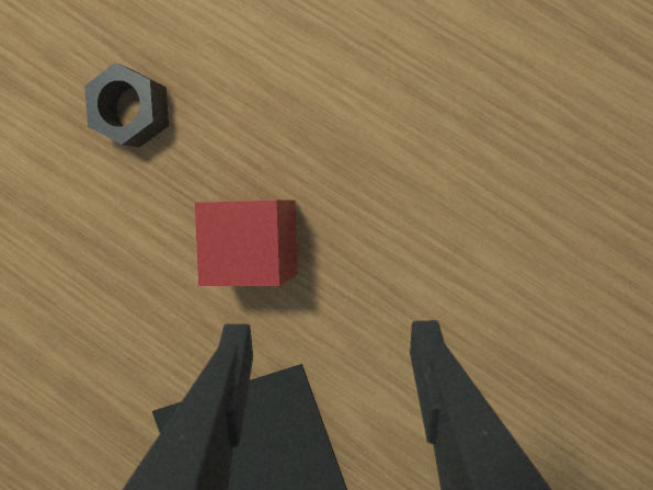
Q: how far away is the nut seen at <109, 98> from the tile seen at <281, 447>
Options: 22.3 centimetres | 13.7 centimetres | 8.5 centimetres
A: 22.3 centimetres
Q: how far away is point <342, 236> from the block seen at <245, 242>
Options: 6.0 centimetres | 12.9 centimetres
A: 6.0 centimetres
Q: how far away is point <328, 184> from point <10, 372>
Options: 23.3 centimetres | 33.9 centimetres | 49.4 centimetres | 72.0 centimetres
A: 23.3 centimetres
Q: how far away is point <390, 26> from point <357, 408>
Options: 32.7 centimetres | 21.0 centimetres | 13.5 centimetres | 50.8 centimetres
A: 21.0 centimetres
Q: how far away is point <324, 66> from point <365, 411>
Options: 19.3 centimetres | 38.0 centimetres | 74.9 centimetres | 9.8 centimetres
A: 19.3 centimetres
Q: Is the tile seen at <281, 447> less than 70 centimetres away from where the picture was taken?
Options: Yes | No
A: Yes
